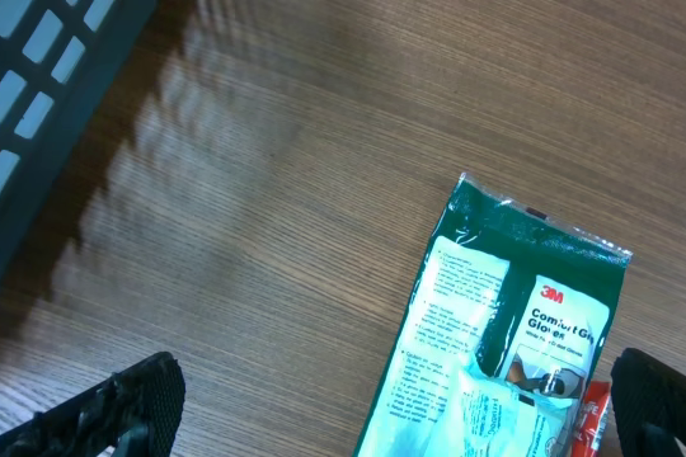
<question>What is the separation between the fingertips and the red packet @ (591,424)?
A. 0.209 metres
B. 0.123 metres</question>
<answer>A.</answer>
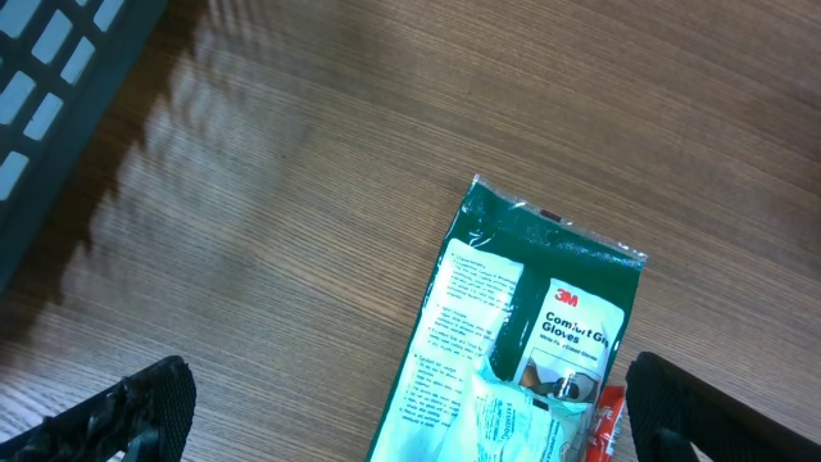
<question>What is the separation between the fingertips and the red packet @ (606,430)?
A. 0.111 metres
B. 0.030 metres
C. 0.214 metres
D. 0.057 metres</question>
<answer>C.</answer>
